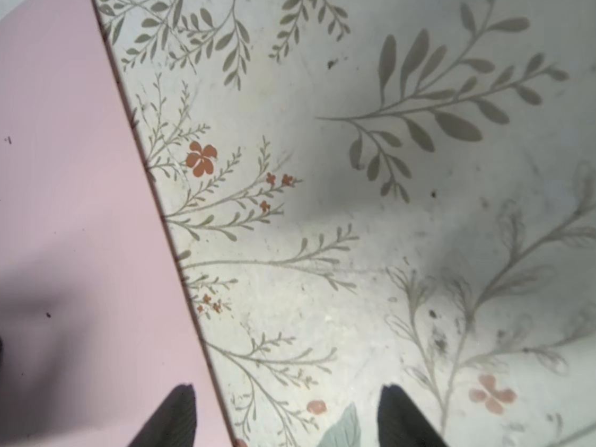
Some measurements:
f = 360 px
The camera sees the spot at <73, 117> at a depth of 16.3cm.
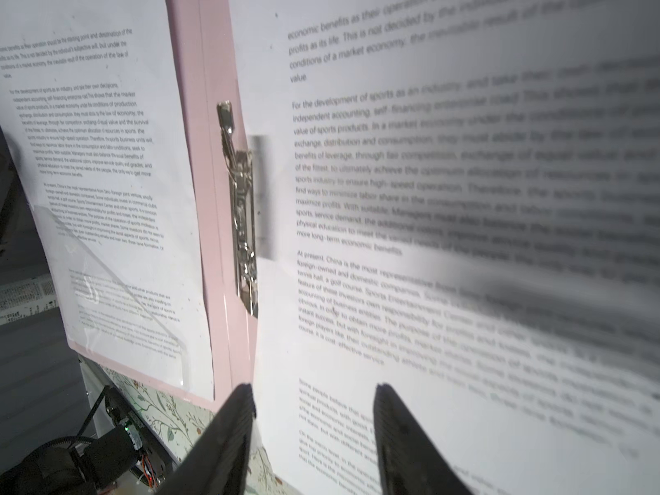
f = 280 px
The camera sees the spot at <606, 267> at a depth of 9.1cm.
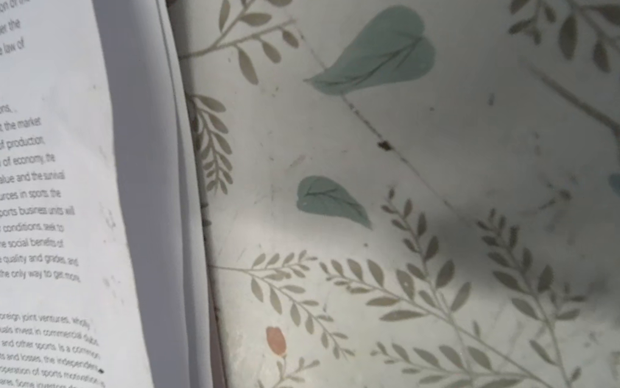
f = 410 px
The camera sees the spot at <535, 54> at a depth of 10.9cm.
